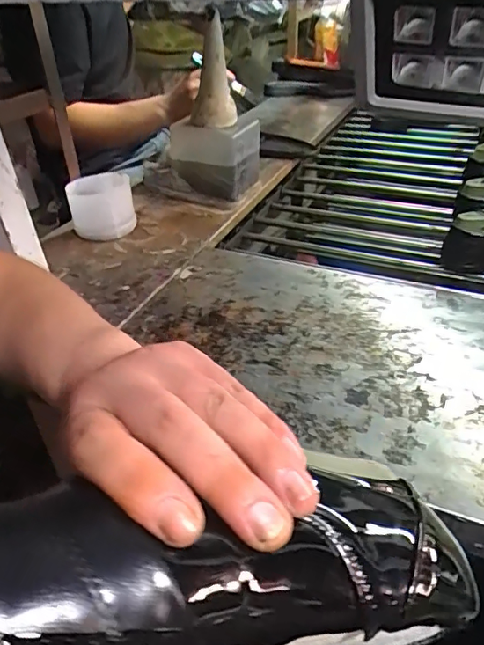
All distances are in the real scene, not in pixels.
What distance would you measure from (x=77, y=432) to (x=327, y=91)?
153.8cm

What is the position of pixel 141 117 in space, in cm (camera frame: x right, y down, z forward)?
(-22.6, -45.9, 111.7)

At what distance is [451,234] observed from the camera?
698 millimetres

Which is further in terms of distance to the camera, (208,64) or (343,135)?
(343,135)

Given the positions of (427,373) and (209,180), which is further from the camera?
(209,180)

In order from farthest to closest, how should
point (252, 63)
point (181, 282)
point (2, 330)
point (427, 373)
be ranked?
point (252, 63), point (181, 282), point (427, 373), point (2, 330)

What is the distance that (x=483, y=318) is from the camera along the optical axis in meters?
0.531

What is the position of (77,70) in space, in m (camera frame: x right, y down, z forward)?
(-0.360, -0.552, 1.096)

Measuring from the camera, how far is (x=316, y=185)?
3.413 ft

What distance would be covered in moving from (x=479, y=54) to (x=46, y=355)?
28.4cm

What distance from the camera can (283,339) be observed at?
519 mm

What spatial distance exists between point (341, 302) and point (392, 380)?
0.440 ft

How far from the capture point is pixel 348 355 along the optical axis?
1.613 feet

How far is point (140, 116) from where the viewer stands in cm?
111.7

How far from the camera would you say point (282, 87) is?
1.651 metres

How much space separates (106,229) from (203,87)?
0.265 m

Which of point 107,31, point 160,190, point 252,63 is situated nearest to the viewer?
point 160,190

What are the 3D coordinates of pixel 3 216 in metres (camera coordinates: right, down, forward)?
(-0.265, -0.117, 0.551)

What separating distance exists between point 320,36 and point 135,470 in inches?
82.15

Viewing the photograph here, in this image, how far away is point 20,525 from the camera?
0.148 m

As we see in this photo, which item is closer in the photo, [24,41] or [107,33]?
[24,41]

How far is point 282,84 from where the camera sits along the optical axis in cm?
166.6

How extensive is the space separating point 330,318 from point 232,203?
1.087 ft
